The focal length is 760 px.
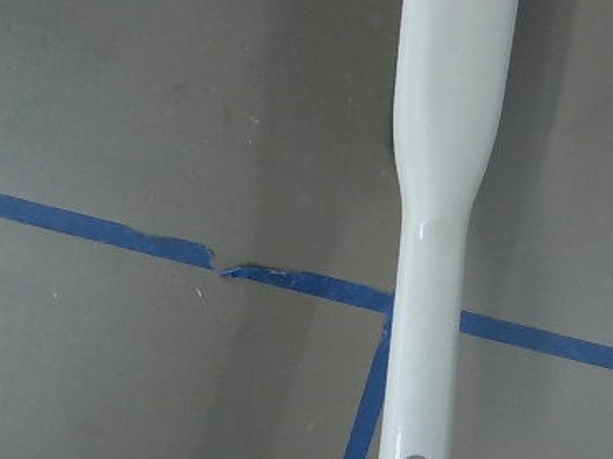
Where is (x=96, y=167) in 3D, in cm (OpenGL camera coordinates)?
(-8.7, 2.6, -32.1)

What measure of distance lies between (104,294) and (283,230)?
82mm

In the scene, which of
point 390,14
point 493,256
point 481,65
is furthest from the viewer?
point 493,256

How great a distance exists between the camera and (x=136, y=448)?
34.9 cm

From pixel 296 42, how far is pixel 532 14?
3.79 inches

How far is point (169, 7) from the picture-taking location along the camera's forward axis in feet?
1.004

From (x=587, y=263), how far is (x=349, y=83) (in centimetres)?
12.9

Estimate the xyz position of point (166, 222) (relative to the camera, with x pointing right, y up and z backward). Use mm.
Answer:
(-59, 3, -326)

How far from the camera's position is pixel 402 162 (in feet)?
0.865

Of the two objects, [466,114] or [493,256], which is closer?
[466,114]

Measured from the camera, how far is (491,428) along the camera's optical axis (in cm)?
34.5

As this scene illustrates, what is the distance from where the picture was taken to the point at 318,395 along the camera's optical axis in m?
0.342

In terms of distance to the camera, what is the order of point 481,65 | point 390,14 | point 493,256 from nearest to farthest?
point 481,65 < point 390,14 < point 493,256

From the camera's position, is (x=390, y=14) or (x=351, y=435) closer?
(x=390, y=14)

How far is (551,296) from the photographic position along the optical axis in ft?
1.084

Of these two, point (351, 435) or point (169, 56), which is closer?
point (169, 56)

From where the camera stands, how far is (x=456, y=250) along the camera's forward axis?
10.49 inches

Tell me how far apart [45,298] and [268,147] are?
0.116 metres

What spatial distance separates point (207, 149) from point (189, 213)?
0.029m

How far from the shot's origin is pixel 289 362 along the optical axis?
339 mm

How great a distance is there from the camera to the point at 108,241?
0.328 meters

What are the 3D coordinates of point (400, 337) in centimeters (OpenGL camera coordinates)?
(3.3, -3.8, -26.5)

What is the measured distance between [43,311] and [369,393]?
0.146 m
